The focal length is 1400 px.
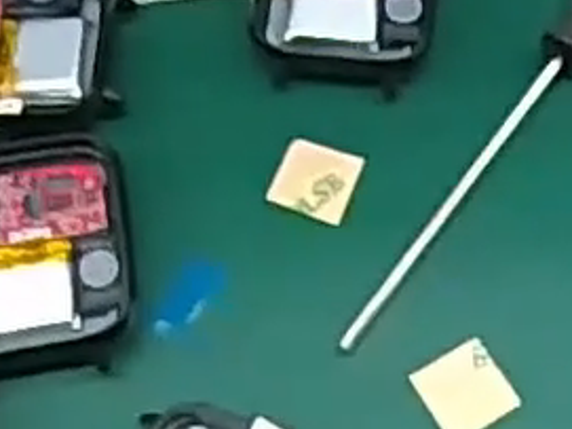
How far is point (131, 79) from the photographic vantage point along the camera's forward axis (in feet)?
0.937

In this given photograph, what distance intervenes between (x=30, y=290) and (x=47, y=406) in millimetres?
22

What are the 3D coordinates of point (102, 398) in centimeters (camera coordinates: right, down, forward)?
(-3.3, 3.3, 25.9)

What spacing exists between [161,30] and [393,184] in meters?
0.058

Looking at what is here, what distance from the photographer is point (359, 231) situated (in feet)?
0.902

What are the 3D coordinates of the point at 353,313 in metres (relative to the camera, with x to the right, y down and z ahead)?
(0.013, 0.019, 0.267)

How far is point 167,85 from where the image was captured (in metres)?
0.286

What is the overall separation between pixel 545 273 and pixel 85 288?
8.7 cm

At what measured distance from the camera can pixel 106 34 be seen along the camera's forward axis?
289 mm

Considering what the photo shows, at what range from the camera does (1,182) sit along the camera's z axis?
273 millimetres

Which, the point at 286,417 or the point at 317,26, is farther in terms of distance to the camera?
the point at 317,26

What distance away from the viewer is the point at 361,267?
271 millimetres

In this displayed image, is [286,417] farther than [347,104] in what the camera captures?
No

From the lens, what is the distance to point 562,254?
0.270m

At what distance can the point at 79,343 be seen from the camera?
26.1 centimetres

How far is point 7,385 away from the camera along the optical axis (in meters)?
0.260

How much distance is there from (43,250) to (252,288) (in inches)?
1.57

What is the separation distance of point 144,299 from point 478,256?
6.4 centimetres

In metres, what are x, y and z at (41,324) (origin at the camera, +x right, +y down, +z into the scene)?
(-0.044, 0.020, 0.262)

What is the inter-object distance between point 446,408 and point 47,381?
73 millimetres
